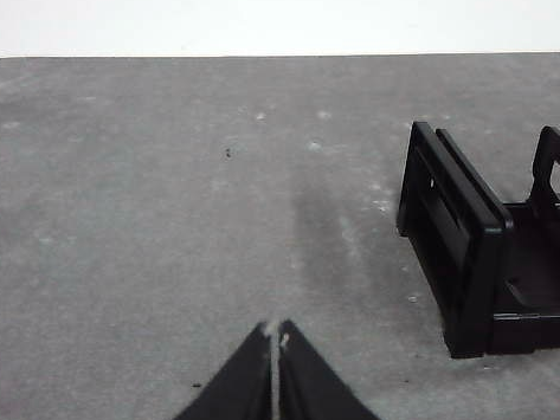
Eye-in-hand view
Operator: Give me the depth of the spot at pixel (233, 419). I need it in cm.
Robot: About 8.2 cm.
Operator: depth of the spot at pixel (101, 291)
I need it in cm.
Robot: About 31.1 cm.
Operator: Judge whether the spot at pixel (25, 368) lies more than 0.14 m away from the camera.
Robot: Yes.
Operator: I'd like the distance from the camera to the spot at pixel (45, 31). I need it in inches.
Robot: About 26.7 in.
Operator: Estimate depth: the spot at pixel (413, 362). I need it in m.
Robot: About 0.268 m.
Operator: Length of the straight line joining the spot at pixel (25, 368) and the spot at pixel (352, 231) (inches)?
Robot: About 8.3 in.
